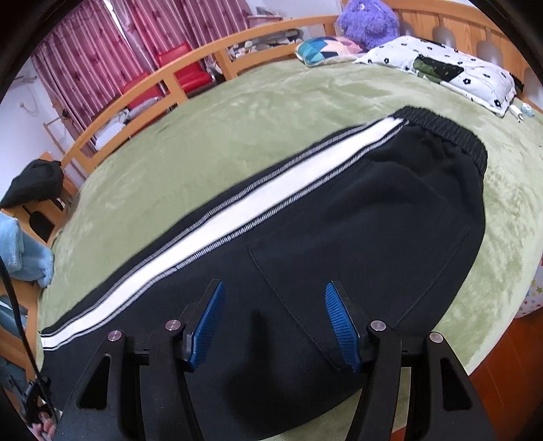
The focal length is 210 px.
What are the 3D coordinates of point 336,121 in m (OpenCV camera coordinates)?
(0.113, -0.205, 0.348)

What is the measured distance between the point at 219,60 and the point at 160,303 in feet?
3.620

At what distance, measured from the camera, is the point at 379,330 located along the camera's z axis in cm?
7.0

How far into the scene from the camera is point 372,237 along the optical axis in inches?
6.47

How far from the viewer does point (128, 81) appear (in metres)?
1.380

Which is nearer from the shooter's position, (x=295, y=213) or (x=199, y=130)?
(x=295, y=213)

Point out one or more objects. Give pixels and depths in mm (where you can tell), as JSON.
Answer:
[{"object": "purple plush toy", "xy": [368, 20]}, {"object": "patterned pillow", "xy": [437, 71]}, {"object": "green bed", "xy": [257, 112], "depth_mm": 482}, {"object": "wooden rail", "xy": [163, 81]}, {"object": "colourful cushion", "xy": [325, 49]}]

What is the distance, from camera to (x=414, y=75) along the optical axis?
1.522 ft

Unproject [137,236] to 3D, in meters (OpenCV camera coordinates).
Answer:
(-0.259, 0.012, 0.328)

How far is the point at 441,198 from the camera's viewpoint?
155mm

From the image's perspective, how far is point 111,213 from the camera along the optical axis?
1.455 feet

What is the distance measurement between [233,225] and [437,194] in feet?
0.686

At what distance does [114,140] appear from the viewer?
79.9 cm

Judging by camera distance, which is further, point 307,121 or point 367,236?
point 307,121

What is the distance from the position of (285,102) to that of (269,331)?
1.710 feet

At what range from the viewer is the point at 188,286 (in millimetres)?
186

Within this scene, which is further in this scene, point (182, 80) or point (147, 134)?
point (182, 80)

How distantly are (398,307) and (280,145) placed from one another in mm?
312
